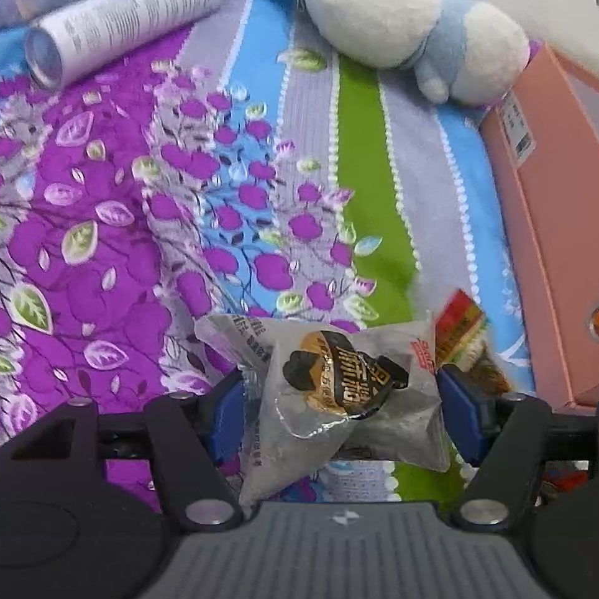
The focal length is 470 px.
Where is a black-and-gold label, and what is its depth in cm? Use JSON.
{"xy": [343, 385], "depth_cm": 13.5}
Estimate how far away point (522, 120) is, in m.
0.387
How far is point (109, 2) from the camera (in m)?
0.276
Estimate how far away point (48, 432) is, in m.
0.074
